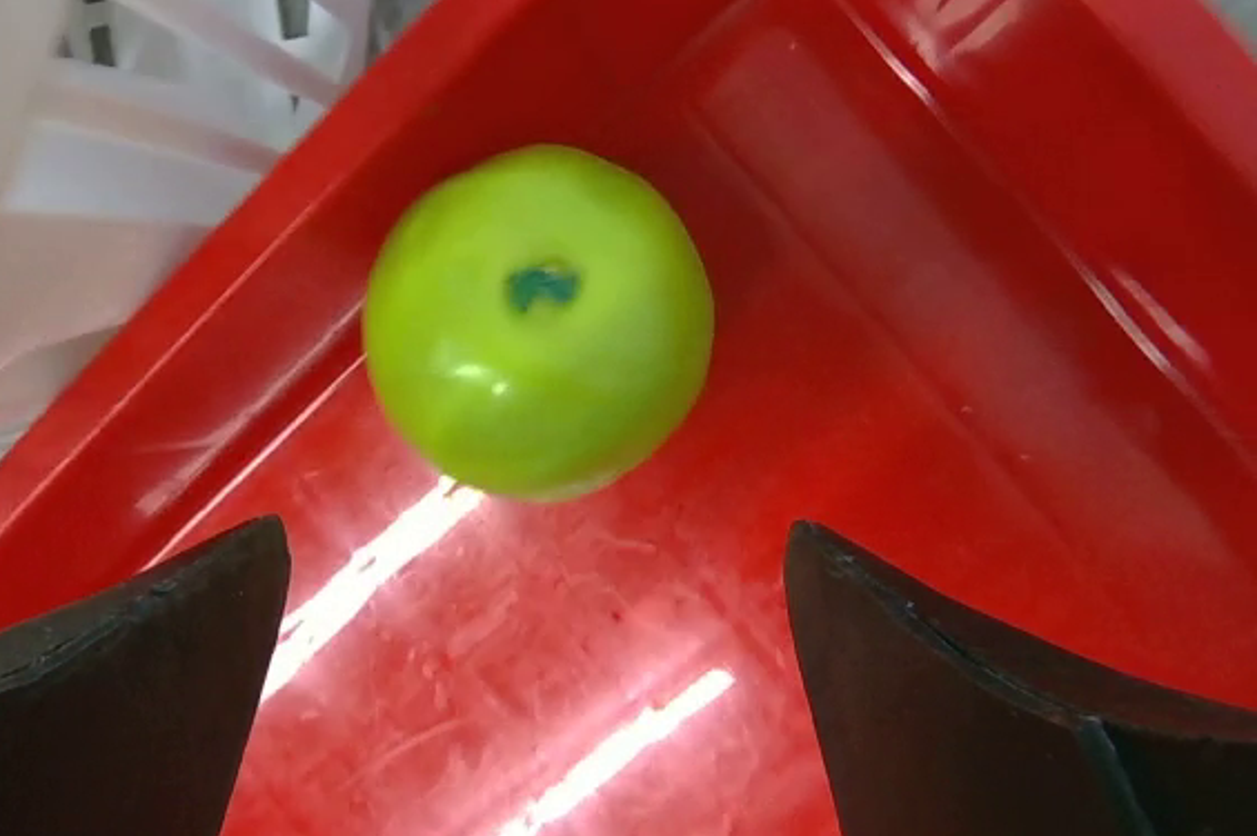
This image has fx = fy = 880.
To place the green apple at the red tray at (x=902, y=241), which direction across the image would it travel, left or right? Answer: right
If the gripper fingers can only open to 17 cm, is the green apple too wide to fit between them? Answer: no
